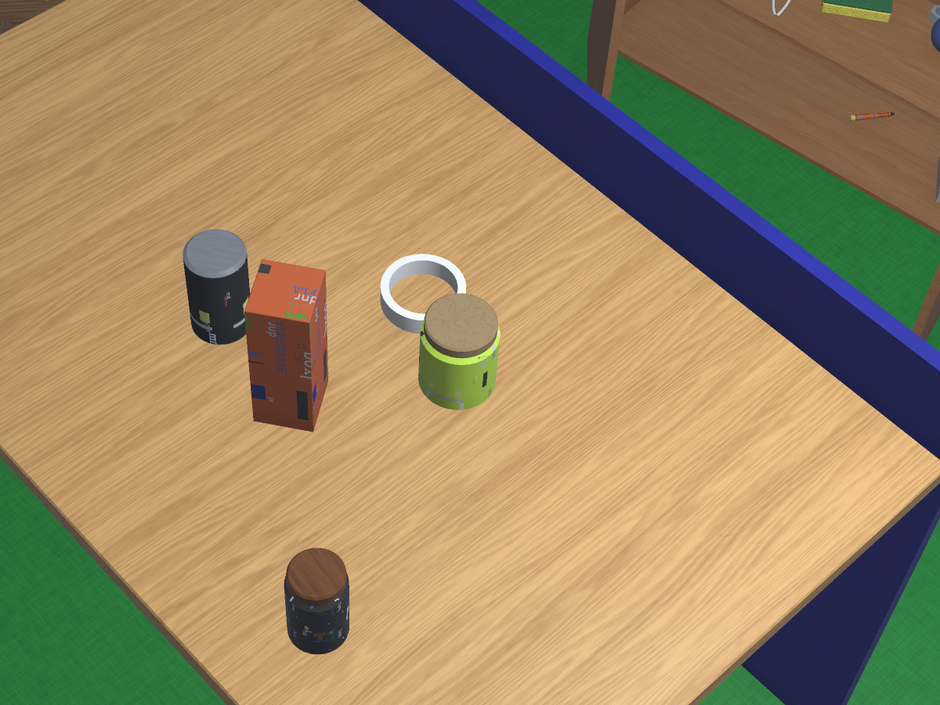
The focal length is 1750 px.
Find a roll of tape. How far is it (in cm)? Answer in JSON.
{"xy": [411, 269], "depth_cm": 196.2}
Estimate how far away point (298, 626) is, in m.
1.64
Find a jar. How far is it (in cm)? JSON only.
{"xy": [458, 352], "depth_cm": 178.0}
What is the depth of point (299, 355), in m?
1.73
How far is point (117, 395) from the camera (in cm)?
185.2
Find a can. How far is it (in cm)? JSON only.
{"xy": [217, 285], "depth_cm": 181.3}
